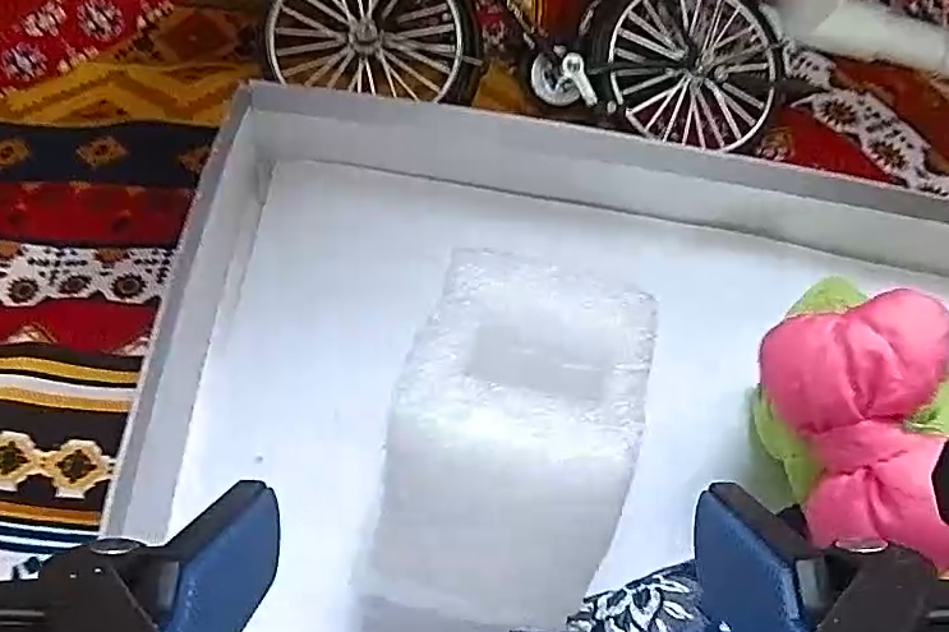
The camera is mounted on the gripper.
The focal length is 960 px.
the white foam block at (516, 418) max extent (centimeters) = 7.7
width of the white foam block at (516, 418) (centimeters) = 4.7
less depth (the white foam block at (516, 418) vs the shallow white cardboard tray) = white foam block
